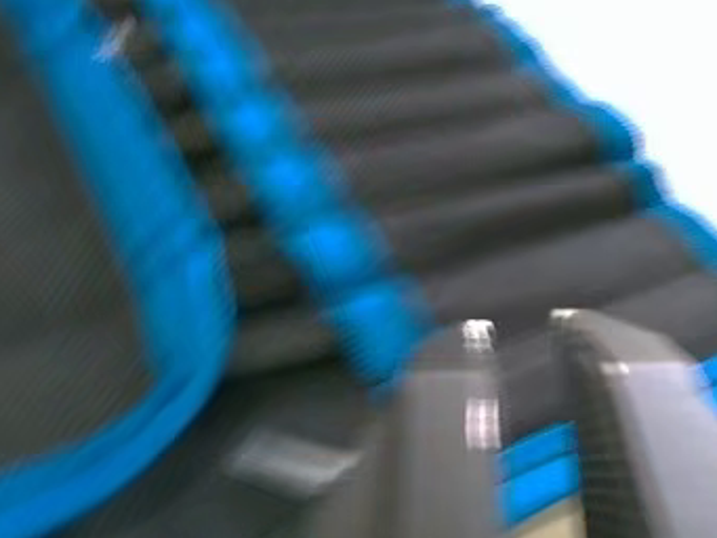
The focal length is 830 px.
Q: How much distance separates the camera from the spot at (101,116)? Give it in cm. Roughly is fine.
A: about 19 centimeters
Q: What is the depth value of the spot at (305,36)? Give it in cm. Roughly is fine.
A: about 21 centimeters
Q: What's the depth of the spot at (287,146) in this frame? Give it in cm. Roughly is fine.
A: about 19 centimeters
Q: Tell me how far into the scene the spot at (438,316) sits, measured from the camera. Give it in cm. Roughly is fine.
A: about 15 centimeters
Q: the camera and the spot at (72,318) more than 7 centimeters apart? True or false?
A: true
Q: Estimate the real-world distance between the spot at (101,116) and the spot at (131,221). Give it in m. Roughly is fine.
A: about 0.03 meters
